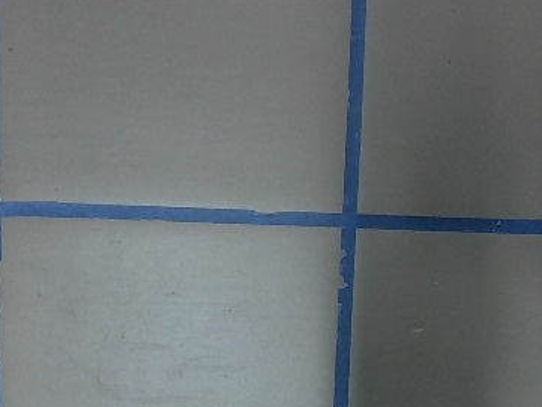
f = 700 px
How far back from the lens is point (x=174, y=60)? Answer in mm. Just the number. 474
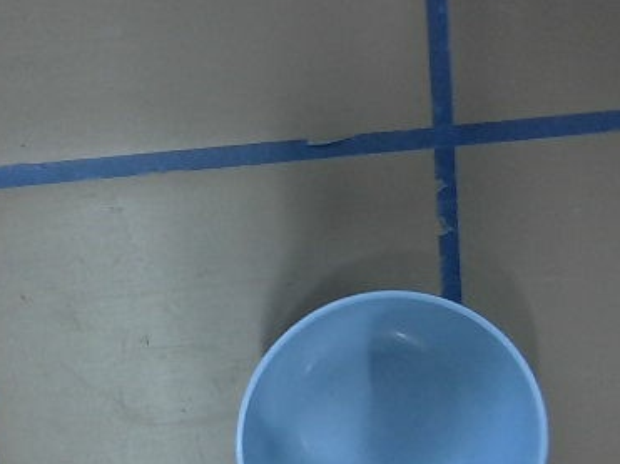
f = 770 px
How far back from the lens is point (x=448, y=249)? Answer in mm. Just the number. 382
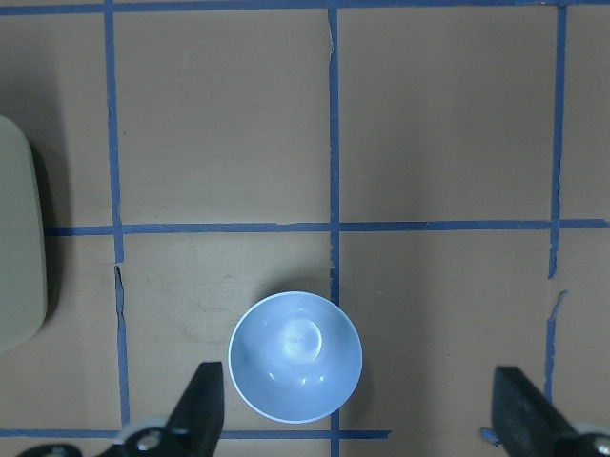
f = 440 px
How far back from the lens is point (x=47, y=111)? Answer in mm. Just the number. 485
